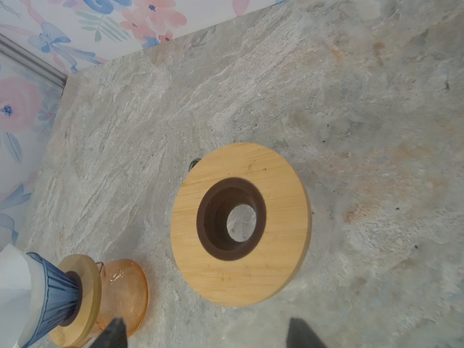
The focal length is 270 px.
right shift needed to reach the round wooden collar at (x=236, y=272)? yes
How far forward is the round wooden collar at (x=236, y=272), measured from the fingertips along where the gripper points? Estimated 8.5 centimetres.
